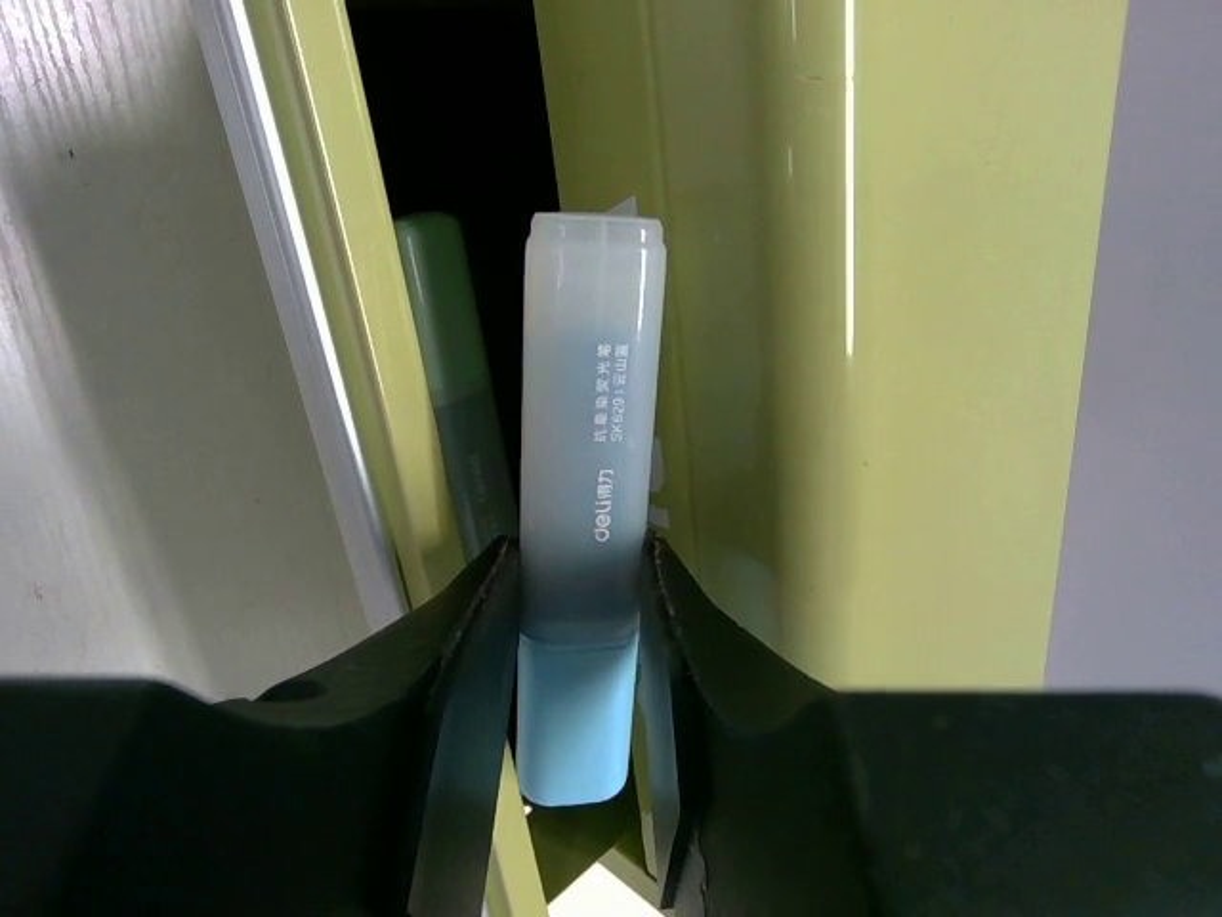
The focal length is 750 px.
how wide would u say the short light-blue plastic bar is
2.2 cm
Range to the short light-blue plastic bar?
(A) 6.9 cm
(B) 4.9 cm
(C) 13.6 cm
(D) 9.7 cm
(C)
